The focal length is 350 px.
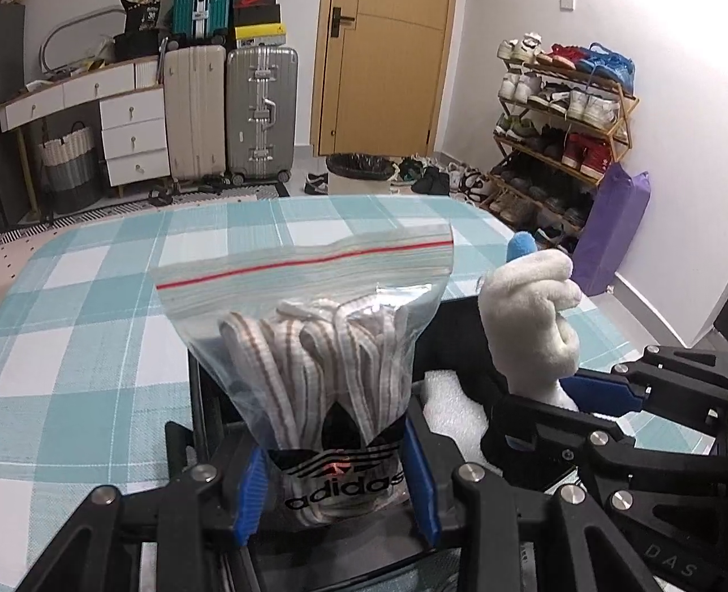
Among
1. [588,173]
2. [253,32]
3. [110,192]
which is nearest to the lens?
[588,173]

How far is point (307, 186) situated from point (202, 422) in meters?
1.63

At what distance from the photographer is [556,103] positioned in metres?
1.12

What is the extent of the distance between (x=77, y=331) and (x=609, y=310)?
5.218ft

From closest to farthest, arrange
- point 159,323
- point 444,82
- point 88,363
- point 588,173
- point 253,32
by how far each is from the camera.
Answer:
1. point 88,363
2. point 159,323
3. point 588,173
4. point 253,32
5. point 444,82

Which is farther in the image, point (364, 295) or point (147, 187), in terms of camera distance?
point (147, 187)

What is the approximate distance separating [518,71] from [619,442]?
177.8cm

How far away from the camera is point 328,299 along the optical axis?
8.7 cm

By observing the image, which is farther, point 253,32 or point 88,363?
point 253,32

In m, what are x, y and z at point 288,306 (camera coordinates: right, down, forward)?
(-0.018, 0.002, 0.082)

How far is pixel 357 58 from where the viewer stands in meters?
1.85

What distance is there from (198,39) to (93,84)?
54.8 cm

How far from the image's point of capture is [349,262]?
88 mm

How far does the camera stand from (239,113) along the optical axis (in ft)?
4.73

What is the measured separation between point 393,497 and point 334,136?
234.3 cm

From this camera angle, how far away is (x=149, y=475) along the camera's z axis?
5.90 inches

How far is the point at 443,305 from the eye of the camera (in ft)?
0.64

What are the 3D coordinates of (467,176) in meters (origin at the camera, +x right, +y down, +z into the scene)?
(0.602, -0.690, 1.867)

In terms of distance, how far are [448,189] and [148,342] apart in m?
1.77

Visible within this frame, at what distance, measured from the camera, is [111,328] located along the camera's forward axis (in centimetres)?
23.3

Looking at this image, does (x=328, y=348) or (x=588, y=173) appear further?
(x=588, y=173)

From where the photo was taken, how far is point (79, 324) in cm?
22.8

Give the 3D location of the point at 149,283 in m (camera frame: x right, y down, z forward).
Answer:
(-0.205, -0.015, 0.287)
